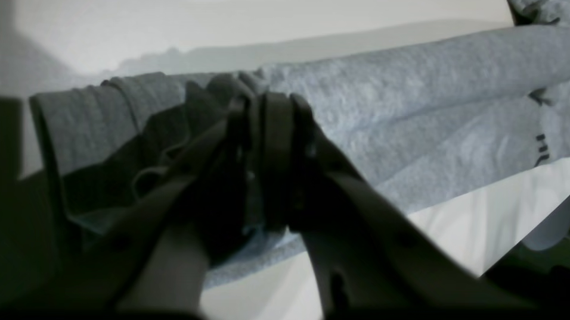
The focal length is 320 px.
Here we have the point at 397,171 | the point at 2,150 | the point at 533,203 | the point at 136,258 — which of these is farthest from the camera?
the point at 533,203

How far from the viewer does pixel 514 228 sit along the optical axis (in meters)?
0.408

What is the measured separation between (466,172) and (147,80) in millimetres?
278

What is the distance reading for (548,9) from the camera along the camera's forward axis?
0.345 m

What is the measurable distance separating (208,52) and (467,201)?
0.294m

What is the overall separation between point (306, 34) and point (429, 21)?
12.3 centimetres

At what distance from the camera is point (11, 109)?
0.410 feet

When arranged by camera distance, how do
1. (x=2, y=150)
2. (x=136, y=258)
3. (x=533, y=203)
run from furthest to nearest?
(x=533, y=203), (x=2, y=150), (x=136, y=258)

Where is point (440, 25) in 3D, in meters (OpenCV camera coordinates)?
(0.126, -0.110, 0.266)

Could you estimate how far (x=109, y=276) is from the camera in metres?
0.055

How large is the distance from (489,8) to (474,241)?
0.232 meters

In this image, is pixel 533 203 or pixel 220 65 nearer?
pixel 220 65

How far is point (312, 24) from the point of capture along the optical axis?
197 millimetres

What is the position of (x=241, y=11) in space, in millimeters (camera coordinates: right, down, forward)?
(-24, -81, 172)

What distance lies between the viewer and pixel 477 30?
0.970 feet

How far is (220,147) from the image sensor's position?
3.73 inches

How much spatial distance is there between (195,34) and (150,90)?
1.63 inches

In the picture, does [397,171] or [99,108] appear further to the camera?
[397,171]

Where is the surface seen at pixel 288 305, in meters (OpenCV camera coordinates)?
(0.001, 0.095, 0.217)

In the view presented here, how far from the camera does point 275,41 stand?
184 mm

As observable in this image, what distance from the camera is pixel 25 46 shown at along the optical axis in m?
0.124

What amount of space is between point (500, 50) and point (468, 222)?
0.168 m
